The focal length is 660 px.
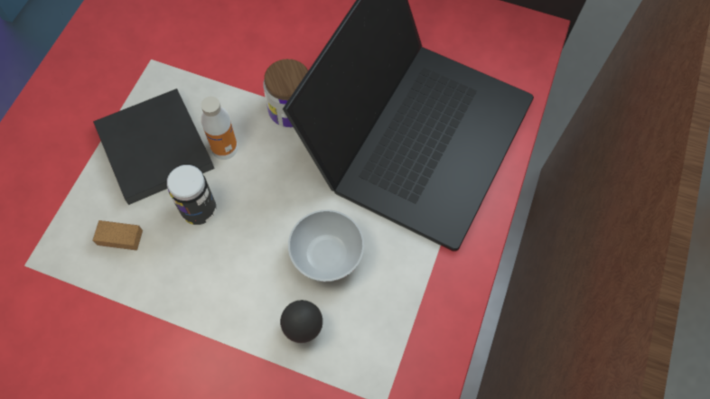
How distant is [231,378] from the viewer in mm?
1019

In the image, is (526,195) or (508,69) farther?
(526,195)

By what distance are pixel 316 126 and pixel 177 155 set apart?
0.891 ft

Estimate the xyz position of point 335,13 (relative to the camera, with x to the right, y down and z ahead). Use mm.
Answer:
(-39, -372, 1323)

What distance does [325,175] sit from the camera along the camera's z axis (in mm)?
1107

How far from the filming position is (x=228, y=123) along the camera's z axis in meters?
1.099

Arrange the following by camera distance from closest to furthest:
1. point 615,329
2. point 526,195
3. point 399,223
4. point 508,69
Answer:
1. point 615,329
2. point 399,223
3. point 508,69
4. point 526,195

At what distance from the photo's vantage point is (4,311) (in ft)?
3.464

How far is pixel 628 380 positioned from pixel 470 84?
0.714 meters

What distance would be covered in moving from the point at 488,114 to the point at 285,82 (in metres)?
0.375

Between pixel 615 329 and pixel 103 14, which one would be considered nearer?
pixel 615 329

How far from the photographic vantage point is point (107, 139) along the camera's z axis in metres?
1.162

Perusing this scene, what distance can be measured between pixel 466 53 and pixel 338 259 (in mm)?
492

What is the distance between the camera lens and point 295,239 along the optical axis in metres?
1.088

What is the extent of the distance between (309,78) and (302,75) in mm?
136

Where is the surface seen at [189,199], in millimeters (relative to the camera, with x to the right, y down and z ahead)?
(-259, -1, 1031)

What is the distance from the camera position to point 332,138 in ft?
3.597

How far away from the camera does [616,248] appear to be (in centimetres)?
84.6

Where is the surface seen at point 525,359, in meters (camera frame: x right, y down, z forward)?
(0.304, 0.286, 1.176)

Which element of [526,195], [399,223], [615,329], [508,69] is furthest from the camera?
[526,195]

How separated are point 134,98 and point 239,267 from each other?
15.57 inches

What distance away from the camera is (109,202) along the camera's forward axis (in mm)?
1139
